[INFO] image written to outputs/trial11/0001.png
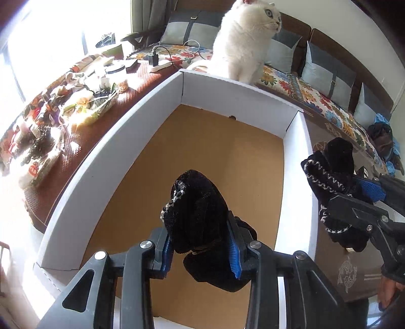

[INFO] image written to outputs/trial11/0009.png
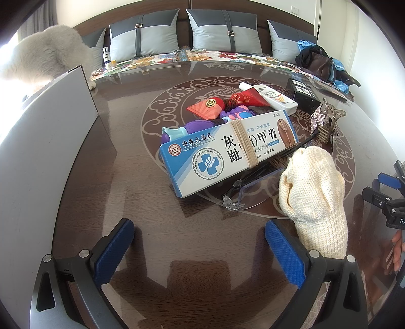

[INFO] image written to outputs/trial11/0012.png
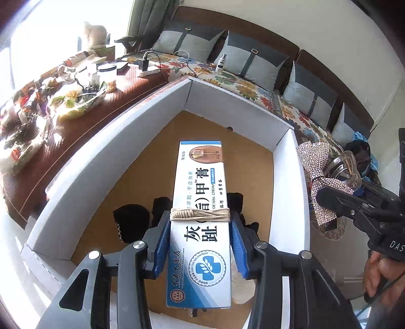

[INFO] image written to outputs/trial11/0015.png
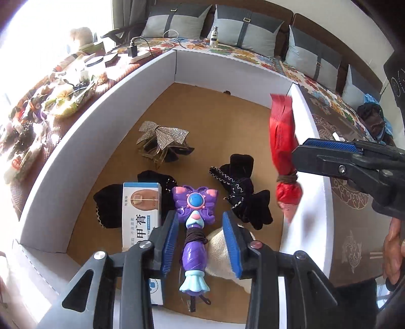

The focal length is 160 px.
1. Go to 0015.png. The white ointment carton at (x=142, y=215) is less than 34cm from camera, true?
yes
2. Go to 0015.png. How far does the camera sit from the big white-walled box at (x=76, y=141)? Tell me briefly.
The distance from the camera to the big white-walled box at (x=76, y=141) is 14.6cm.
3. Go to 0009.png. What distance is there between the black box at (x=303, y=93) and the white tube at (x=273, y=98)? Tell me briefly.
The straight-line distance between the black box at (x=303, y=93) and the white tube at (x=273, y=98) is 6.9cm.
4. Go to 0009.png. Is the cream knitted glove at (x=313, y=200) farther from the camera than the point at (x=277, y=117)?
no
